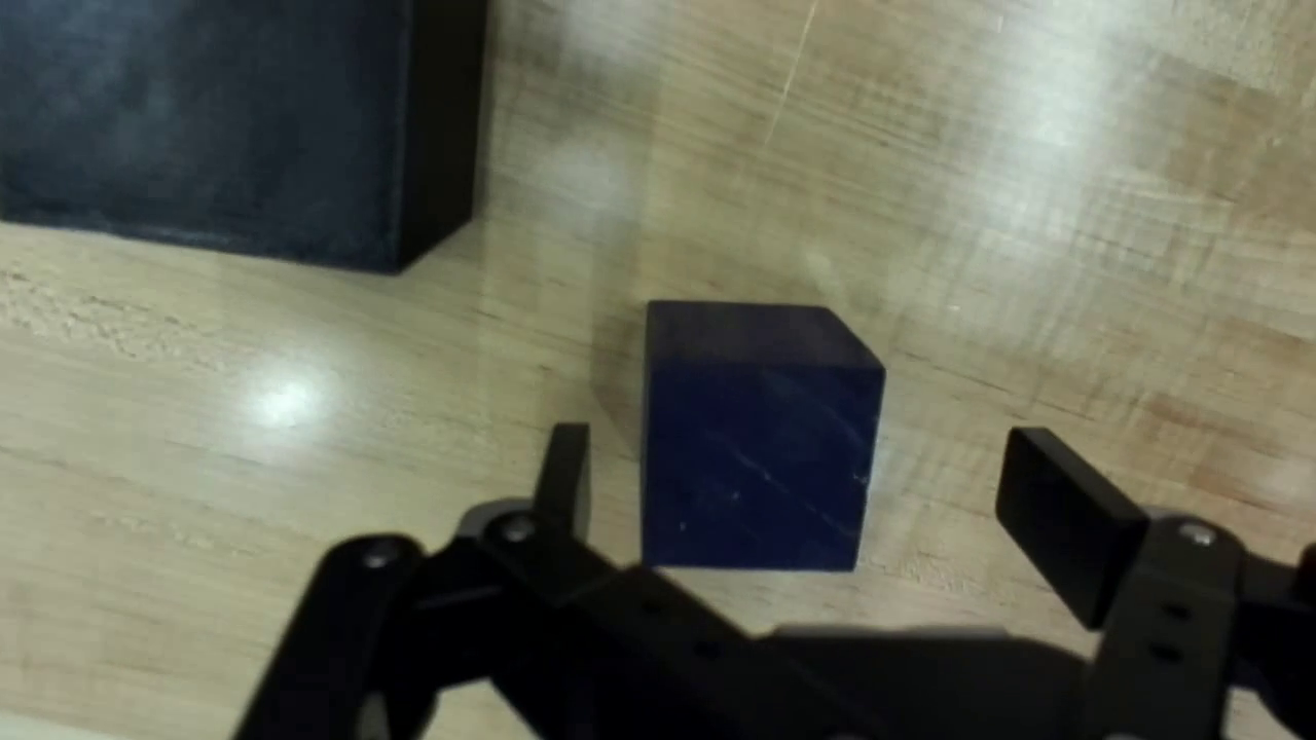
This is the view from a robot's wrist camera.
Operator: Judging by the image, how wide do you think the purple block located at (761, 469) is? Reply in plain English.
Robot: The purple block located at (761, 469) is roughly 5.0 cm across.
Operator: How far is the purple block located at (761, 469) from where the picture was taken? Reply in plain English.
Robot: From the lens, the purple block located at (761, 469) is about 16.2 cm away.
